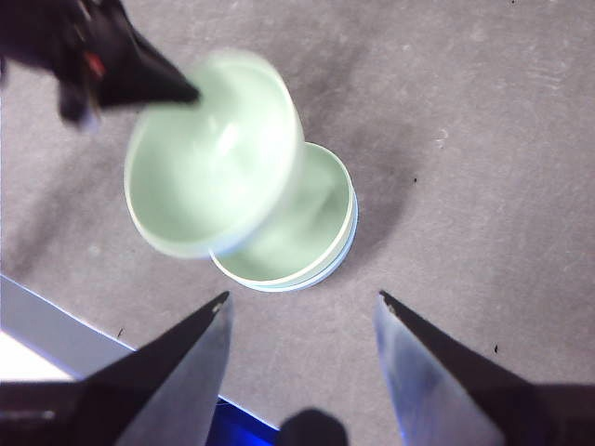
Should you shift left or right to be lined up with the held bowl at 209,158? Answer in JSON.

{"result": "left"}

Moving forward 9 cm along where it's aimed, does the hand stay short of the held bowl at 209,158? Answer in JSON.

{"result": true}

